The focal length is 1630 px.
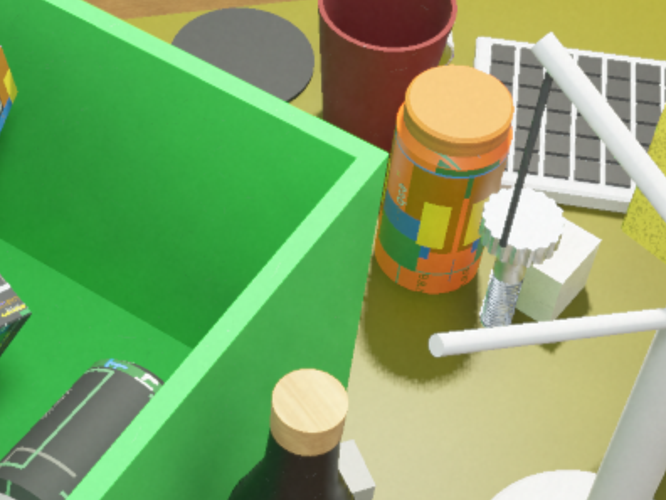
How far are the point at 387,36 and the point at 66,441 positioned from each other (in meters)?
0.395

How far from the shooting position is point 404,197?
0.923m

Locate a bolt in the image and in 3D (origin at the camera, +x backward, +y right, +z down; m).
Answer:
(520, 250), at (-0.760, 0.086, 0.000)

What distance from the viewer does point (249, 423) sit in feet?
2.479

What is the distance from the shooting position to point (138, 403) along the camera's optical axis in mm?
789

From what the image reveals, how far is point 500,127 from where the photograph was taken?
884 mm

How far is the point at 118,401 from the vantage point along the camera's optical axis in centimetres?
78.6

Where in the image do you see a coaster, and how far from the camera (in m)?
(251, 49), 1.094 m

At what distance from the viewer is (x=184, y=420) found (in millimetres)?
667

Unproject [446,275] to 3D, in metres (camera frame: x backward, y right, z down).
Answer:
(-0.962, 0.066, 0.015)

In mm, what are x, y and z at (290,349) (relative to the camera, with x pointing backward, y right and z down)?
(-757, -20, 46)

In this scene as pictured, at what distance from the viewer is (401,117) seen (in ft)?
2.978

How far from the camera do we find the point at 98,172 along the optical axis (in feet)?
2.848

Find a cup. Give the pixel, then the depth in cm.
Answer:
(380, 19), 103.8 cm

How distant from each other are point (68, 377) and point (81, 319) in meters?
0.042
